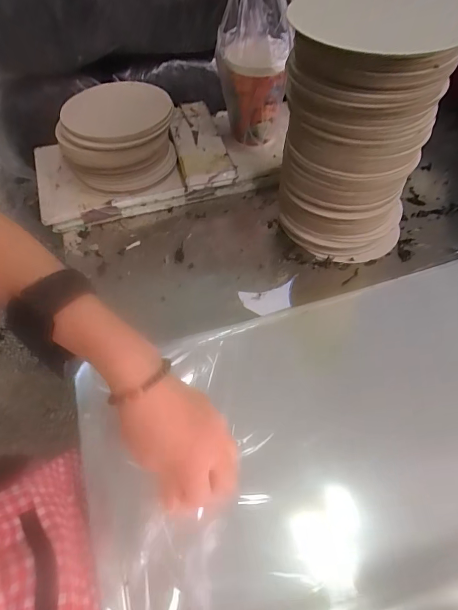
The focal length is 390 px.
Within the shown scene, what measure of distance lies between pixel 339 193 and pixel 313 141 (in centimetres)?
6.3

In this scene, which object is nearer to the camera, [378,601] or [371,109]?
[378,601]

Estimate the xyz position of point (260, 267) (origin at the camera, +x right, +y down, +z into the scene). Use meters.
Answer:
(0.040, -0.048, 0.495)

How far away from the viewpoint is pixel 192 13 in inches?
21.24

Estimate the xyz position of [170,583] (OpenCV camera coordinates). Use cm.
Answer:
(-4.5, 21.5, 30.1)

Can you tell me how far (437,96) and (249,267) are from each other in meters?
0.256

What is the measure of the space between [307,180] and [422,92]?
0.138 m

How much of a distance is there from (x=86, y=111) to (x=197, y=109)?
0.171 meters

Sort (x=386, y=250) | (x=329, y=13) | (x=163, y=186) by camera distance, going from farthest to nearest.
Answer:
1. (x=163, y=186)
2. (x=386, y=250)
3. (x=329, y=13)

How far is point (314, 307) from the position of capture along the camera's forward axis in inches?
17.52

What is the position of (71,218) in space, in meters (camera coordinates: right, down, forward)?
(-0.213, -0.117, 0.531)

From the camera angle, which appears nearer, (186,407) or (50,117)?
(186,407)

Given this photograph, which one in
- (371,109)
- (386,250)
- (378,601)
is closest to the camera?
(378,601)

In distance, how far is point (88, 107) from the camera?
603 mm

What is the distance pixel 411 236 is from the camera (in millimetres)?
514

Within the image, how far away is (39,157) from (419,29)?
51.8 centimetres

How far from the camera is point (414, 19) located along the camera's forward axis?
38.8 centimetres

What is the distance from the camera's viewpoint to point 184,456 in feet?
0.948

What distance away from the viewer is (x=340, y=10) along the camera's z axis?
389 millimetres

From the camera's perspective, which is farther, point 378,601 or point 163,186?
point 163,186

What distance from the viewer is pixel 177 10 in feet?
1.754

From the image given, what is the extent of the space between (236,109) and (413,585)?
0.578m

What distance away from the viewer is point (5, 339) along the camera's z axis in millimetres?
1223
